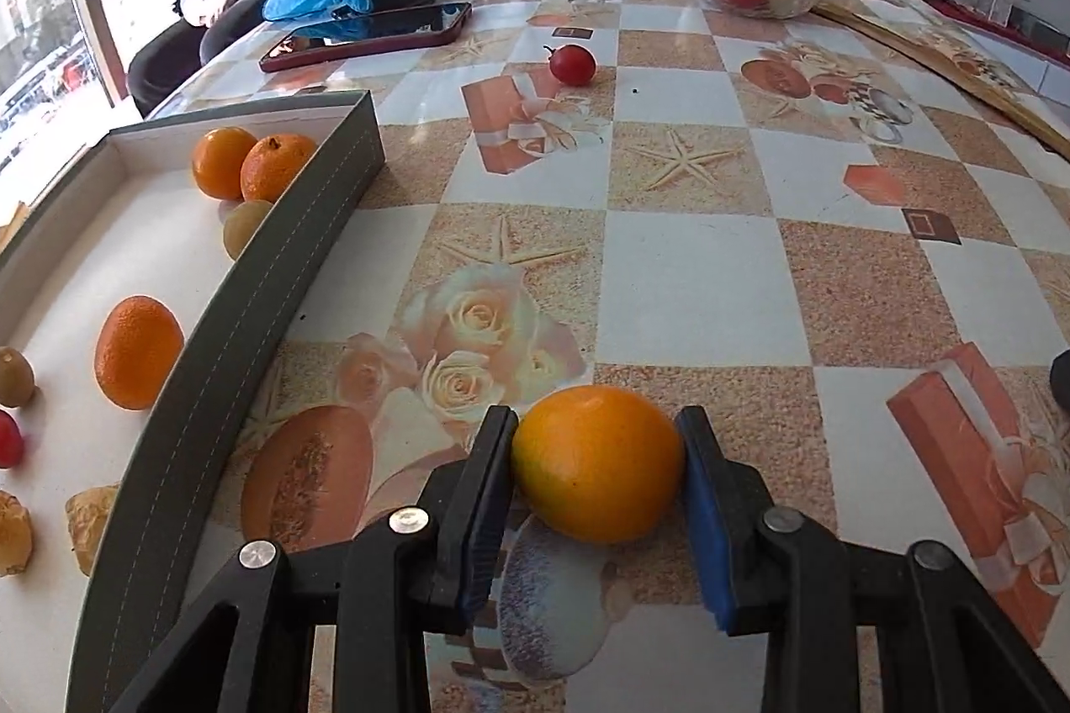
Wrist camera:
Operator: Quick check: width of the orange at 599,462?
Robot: 0.034 meters
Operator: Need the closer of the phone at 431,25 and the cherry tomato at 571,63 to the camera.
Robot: The cherry tomato
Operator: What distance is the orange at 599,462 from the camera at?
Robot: 0.091 meters
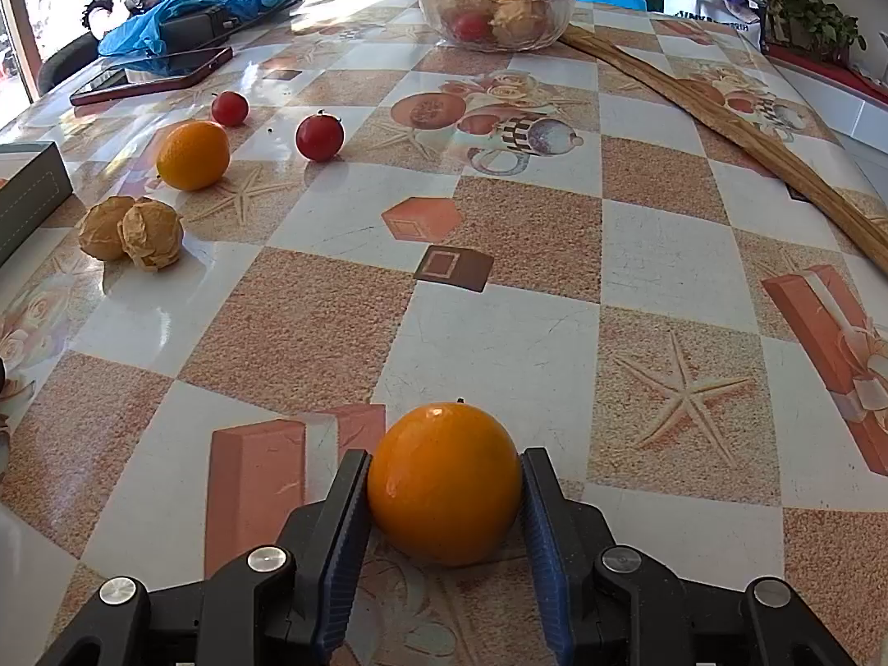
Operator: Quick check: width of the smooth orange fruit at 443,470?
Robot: 0.032 meters
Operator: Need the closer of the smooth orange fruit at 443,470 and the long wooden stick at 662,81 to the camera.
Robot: The smooth orange fruit
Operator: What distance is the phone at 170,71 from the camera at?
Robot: 0.342 meters
